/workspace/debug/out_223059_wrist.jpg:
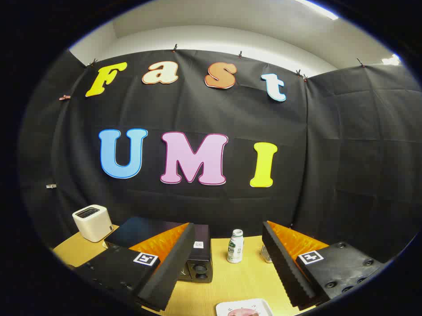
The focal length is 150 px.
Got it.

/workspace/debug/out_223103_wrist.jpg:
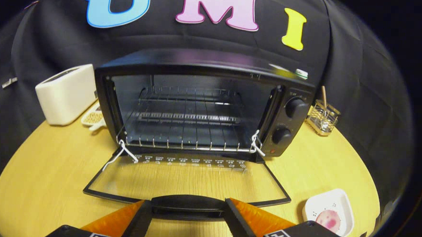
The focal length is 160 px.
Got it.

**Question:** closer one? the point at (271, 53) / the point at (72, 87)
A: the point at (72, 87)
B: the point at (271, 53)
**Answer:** A

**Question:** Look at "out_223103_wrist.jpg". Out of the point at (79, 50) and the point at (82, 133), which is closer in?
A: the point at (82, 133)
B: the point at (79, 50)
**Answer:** A

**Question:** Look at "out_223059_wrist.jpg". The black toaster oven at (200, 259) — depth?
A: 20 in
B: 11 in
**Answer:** B

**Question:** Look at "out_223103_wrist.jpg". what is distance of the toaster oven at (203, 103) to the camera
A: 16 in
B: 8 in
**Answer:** A

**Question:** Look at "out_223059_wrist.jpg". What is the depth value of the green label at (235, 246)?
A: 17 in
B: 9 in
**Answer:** A

